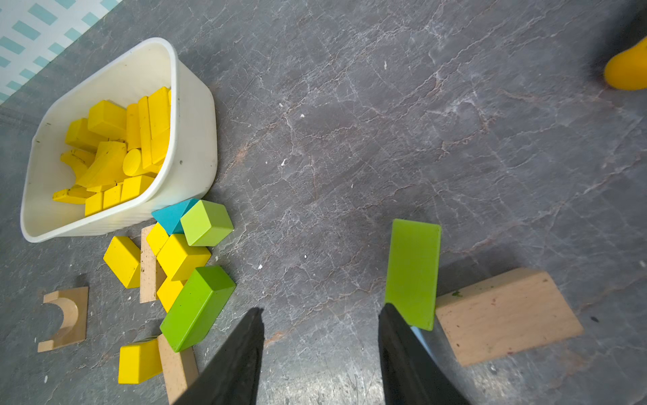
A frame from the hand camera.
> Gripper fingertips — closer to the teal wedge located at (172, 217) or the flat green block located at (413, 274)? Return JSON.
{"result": "flat green block"}
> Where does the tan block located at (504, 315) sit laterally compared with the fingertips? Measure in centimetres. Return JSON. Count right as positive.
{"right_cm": 10.0}
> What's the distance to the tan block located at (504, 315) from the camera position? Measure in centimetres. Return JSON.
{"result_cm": 12.1}
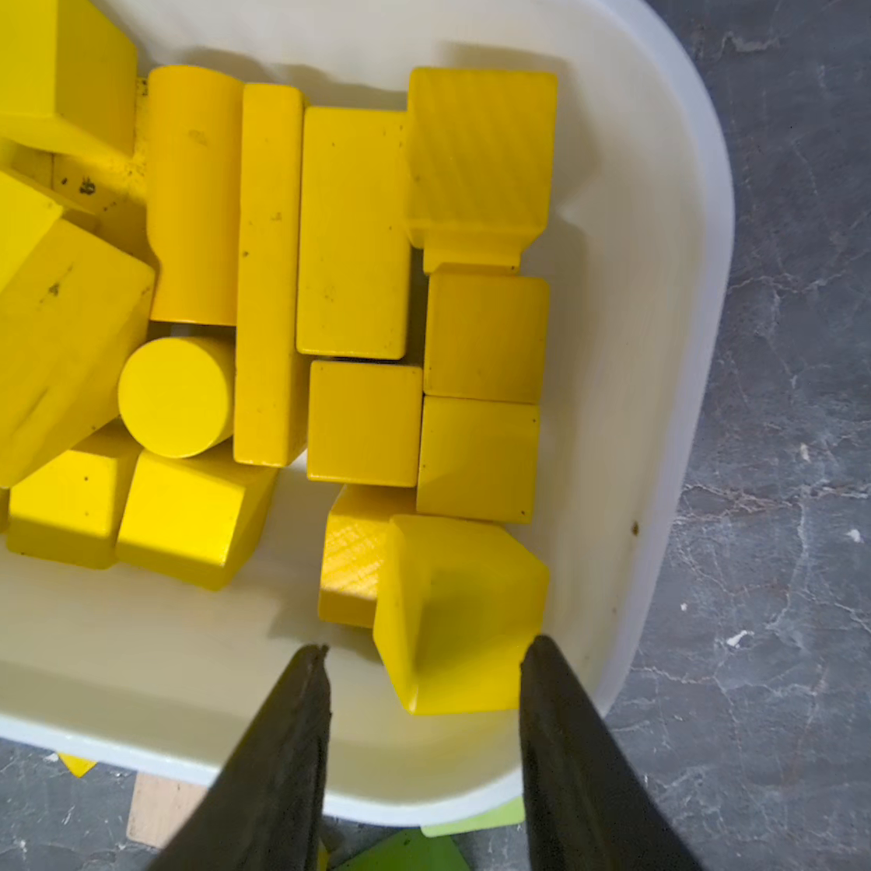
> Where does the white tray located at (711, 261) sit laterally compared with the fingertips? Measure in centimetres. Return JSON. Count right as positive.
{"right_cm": 5.3}
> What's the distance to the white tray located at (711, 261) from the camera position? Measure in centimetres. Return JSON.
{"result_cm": 9.6}
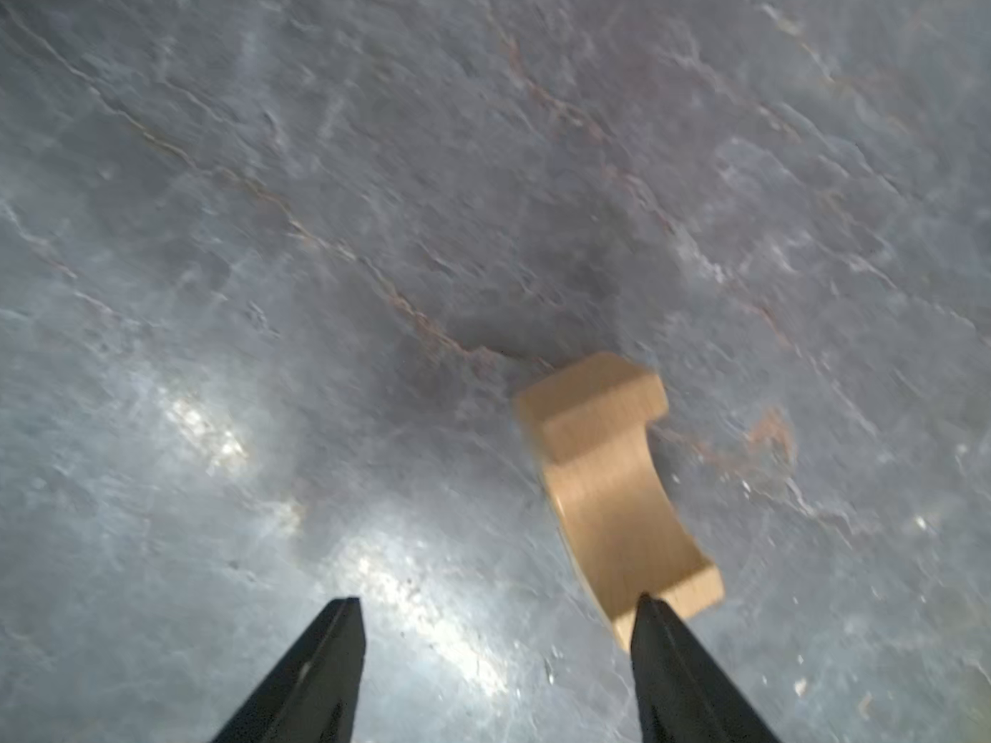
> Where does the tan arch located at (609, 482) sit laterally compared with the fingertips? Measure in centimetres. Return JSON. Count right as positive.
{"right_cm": 3.2}
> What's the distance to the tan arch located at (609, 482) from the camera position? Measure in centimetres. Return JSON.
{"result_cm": 12.9}
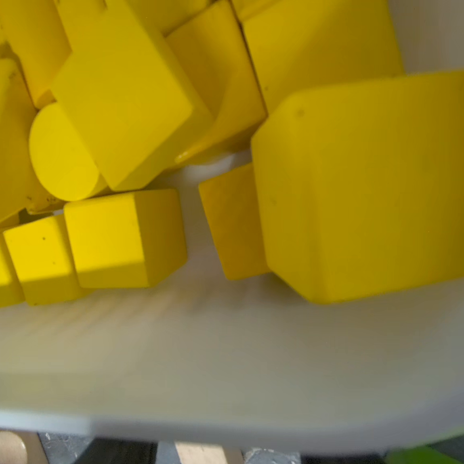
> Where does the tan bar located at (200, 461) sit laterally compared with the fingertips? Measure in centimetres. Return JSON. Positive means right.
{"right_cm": -1.2}
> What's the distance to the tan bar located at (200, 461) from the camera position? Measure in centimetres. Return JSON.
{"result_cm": 12.5}
